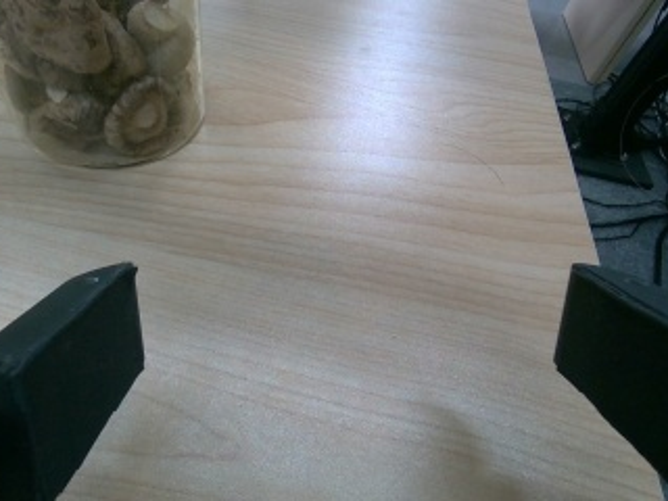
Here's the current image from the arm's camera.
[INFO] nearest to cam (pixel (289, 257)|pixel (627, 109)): pixel (289, 257)
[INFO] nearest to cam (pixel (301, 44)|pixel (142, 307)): pixel (142, 307)
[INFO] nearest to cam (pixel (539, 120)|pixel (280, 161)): pixel (280, 161)
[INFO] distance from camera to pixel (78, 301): 6.9 centimeters
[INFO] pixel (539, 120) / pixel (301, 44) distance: 11.3 centimeters
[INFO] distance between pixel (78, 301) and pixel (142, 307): 5.1 centimeters
